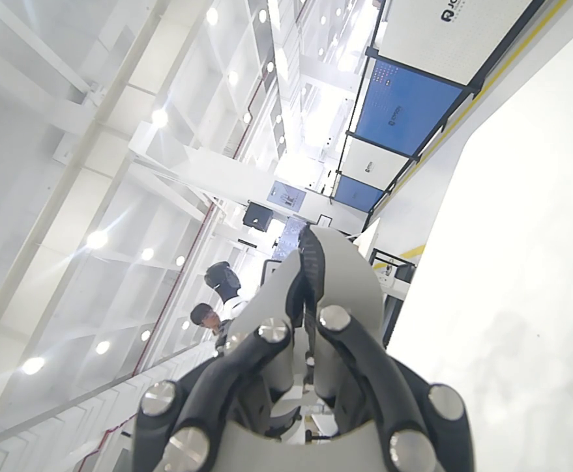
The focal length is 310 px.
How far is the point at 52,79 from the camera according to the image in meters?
3.266

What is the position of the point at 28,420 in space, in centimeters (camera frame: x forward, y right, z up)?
(403.9, -343.1, -249.4)

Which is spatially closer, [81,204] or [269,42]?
[81,204]

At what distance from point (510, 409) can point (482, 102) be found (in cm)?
290.9

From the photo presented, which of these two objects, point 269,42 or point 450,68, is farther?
point 269,42

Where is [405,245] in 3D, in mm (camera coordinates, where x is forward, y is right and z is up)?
(2927, 1261, -106)

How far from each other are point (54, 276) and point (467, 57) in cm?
456.7

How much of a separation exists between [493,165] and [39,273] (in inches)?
164.54

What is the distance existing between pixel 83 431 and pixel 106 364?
38.87 inches

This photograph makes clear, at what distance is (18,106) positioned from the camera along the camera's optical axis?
3090 mm

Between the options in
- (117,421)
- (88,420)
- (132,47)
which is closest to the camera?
(132,47)

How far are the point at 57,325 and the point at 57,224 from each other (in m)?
1.550

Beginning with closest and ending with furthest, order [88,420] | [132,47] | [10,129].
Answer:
[10,129]
[132,47]
[88,420]

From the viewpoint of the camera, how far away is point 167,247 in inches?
223.76

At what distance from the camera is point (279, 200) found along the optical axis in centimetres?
474.2

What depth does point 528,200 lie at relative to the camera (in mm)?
316

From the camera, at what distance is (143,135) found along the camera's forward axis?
12.093ft

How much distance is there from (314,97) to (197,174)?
3.118 metres

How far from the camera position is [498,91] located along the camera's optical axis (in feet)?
7.044

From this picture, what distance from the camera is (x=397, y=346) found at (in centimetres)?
51.2

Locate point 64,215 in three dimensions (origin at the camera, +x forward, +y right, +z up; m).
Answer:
(3.437, -2.413, 0.209)

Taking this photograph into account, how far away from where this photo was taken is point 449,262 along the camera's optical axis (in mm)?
447
